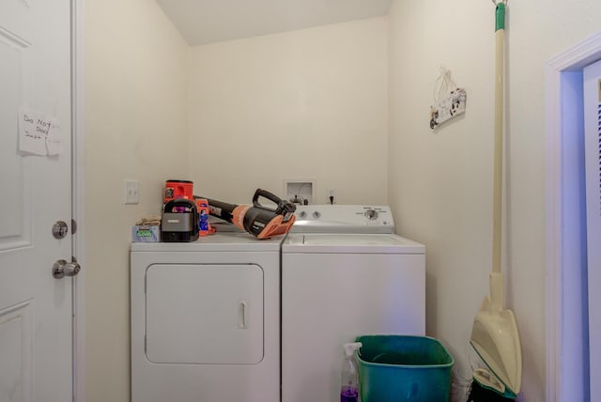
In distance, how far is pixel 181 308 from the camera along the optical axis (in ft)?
4.47

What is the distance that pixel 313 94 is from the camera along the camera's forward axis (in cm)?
226

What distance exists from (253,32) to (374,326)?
7.48 ft

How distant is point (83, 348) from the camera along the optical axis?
45.3 inches

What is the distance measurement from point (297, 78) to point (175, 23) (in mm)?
968

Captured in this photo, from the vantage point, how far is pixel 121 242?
137 centimetres

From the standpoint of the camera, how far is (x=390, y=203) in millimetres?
2203

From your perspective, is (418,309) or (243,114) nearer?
(418,309)

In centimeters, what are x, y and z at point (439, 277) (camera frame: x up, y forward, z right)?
(-41, 147, 74)

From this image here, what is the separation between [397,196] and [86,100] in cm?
188

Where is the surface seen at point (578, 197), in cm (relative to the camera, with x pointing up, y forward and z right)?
(1, 75, 76)

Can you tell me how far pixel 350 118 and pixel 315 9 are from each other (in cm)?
83

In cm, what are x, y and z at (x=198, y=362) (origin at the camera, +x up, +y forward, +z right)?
(-80, 136, -50)

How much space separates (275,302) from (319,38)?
6.78 feet

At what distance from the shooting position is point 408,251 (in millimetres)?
1333

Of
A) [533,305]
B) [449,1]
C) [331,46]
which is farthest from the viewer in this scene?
[331,46]

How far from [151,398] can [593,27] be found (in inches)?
84.9

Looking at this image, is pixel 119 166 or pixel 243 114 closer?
pixel 119 166

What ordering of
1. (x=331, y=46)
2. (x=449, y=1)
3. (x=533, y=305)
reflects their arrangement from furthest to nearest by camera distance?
1. (x=331, y=46)
2. (x=449, y=1)
3. (x=533, y=305)

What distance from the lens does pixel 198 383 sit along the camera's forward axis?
136 cm

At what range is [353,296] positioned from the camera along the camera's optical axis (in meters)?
1.33

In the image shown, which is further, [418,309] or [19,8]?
[418,309]

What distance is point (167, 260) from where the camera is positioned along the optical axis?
4.52ft
